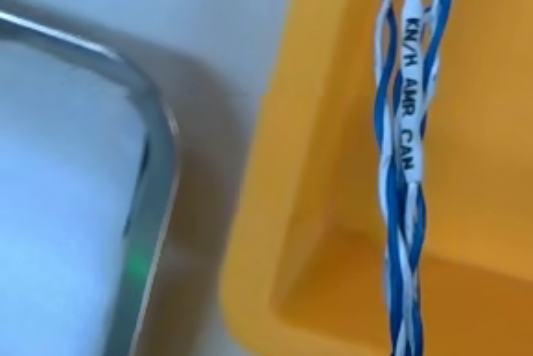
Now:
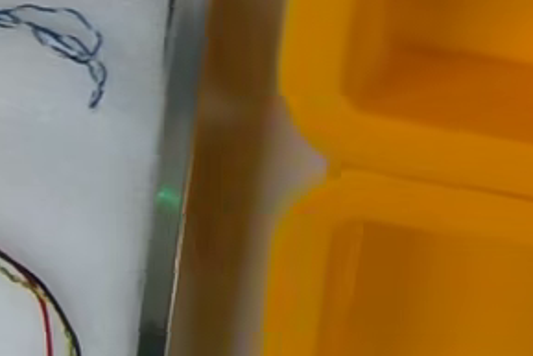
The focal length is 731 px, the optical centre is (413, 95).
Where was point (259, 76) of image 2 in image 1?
[209, 238]
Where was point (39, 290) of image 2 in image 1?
out of view
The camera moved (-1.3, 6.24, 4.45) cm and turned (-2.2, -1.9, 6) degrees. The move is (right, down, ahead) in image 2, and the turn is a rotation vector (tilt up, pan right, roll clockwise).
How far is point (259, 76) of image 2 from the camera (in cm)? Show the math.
Same point in image 1: (209, 238)
Lens distortion: small
Corrected for the turn = (209, 238) rotated by (2.2, 1.9, -6) degrees = (251, 227)
Shift in y = 227 - 76 = 151 px
Pixels from centre = 227 - 95 = 132 px
Depth = (focal length * move down - pixels from centre * move ahead) / shift = (731 * 6.24 - 132 * 4.45) / 151 = (4561.44 - 587.4) / 151 = 3974.04 / 151 = 26.3 cm
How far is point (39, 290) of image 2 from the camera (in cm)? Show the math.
Same point in image 1: out of view, so can't triangulate
Estimated depth ~ 28.3 cm
